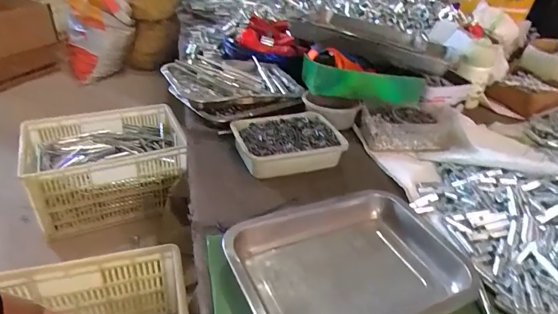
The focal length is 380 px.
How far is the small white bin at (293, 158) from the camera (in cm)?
65.9
